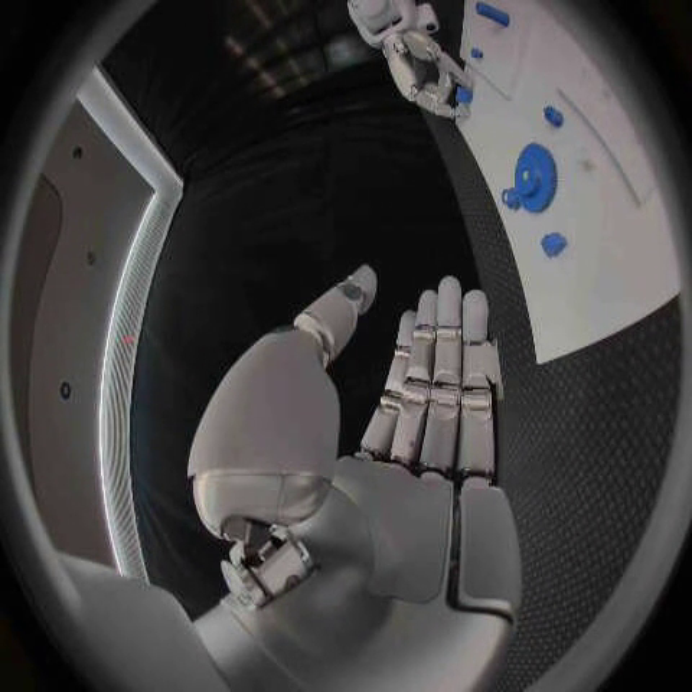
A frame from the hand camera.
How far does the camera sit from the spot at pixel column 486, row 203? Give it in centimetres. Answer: Depth: 24.5 cm.
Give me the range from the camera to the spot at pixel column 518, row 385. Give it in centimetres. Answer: The camera is 20.7 cm from the spot at pixel column 518, row 385.
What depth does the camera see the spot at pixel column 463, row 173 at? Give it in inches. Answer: About 11.5 in from the camera.
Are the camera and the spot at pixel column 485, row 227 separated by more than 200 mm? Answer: Yes
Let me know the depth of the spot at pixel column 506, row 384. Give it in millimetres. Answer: Somewhere near 232 mm.
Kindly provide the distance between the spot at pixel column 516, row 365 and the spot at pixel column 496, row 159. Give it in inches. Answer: Close to 9.2 in.
